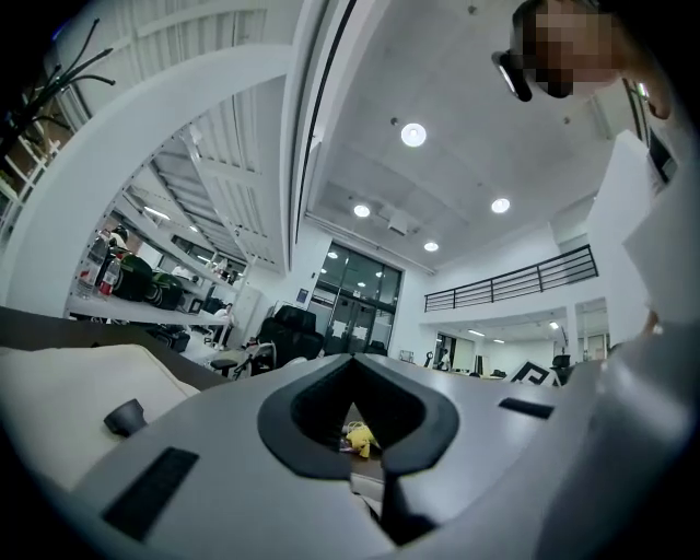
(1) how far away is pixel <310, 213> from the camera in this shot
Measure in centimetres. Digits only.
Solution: 589.7
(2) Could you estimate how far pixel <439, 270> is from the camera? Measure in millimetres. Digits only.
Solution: 6877
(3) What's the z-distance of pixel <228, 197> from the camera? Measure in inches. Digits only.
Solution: 96.8
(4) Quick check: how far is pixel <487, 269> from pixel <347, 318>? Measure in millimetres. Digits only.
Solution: 5237
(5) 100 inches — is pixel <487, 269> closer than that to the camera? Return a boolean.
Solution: false
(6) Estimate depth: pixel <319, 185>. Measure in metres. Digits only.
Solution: 5.476
